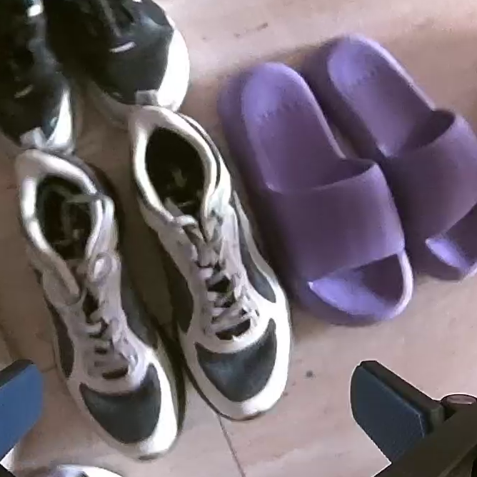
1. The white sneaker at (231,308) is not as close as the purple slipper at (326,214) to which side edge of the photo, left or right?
right
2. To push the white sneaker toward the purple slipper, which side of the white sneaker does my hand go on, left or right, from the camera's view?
left
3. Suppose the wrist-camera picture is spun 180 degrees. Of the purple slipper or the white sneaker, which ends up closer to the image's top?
the white sneaker
